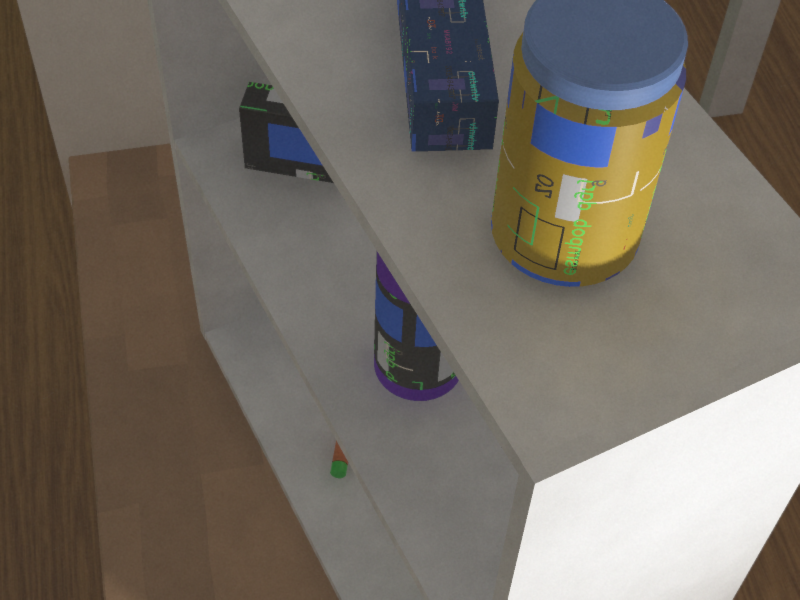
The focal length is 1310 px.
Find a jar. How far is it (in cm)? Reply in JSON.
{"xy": [586, 135], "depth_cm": 55.2}
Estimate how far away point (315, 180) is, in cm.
104.5
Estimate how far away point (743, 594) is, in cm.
212.4
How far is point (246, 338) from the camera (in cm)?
128.6
